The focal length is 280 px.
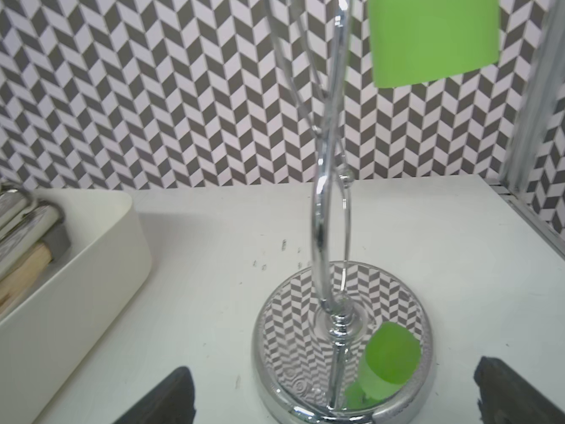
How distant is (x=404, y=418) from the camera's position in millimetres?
171

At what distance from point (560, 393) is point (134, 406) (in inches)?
10.85

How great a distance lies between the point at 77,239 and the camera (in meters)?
0.356

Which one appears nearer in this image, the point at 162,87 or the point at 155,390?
the point at 155,390

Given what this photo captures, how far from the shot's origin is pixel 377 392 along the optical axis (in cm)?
17.9

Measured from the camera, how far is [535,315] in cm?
24.1

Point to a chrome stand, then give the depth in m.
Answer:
(286, 317), 0.236 m

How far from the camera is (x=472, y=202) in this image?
0.394 metres

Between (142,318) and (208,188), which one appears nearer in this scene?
(142,318)

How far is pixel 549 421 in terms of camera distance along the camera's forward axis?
60 millimetres

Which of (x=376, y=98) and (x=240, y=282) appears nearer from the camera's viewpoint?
(x=240, y=282)

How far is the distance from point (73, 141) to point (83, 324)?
0.373m

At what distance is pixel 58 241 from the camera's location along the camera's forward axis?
0.335 m

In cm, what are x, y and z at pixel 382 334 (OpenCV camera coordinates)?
(7.6, 8.6, 20.9)

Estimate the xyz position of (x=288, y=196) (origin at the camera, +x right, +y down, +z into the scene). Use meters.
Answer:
(0.013, -0.022, 0.444)

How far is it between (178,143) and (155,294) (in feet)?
0.871

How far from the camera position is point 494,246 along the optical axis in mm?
319

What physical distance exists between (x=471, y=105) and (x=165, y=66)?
1.517 ft
